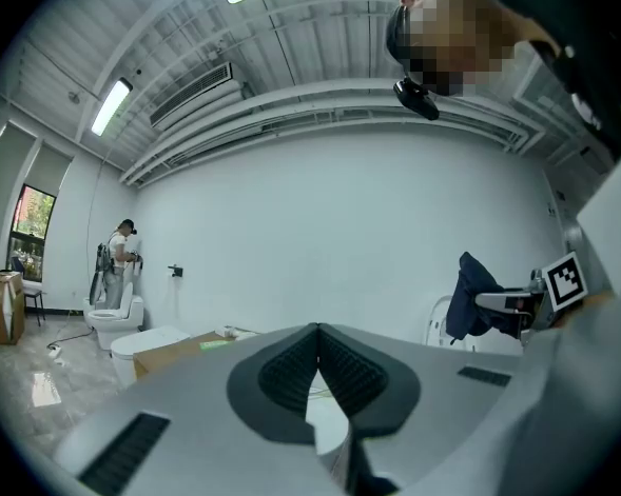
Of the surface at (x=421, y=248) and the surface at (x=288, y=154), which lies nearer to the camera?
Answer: The surface at (x=421, y=248)
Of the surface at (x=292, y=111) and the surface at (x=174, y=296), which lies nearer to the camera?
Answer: The surface at (x=292, y=111)
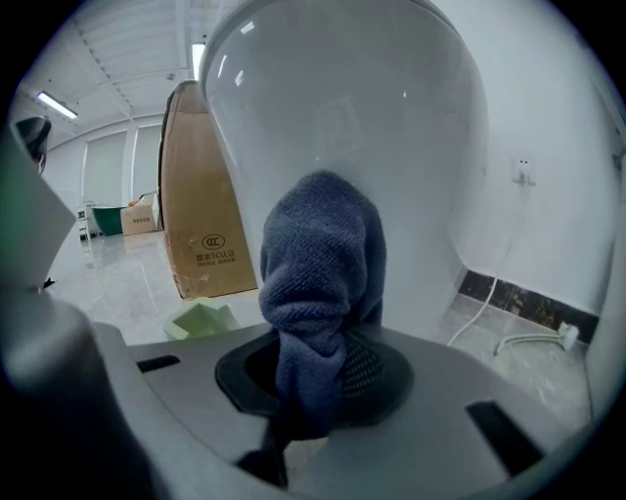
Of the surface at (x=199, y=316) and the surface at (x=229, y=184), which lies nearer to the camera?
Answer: The surface at (x=199, y=316)
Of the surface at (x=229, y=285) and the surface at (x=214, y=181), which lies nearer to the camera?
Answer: The surface at (x=214, y=181)
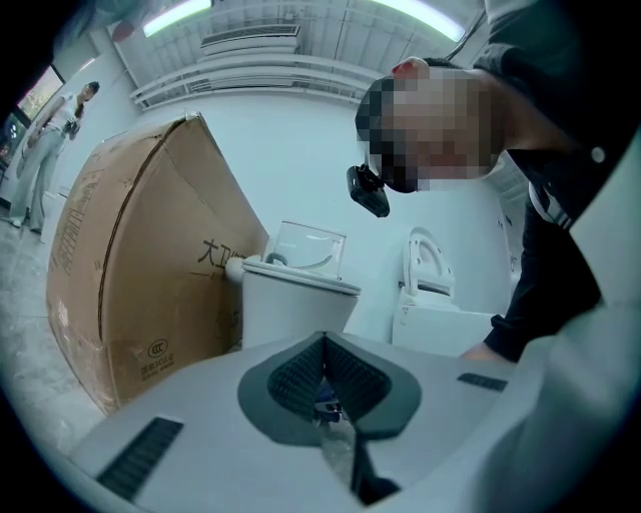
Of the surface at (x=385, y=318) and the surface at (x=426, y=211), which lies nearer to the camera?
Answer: The surface at (x=385, y=318)
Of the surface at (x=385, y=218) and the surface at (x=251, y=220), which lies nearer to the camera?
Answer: The surface at (x=251, y=220)
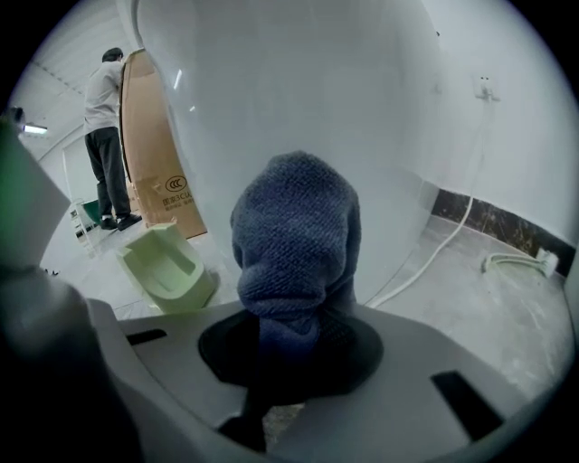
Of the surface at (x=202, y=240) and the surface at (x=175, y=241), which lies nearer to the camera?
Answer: The surface at (x=175, y=241)
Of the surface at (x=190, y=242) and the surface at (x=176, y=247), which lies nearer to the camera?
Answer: The surface at (x=176, y=247)
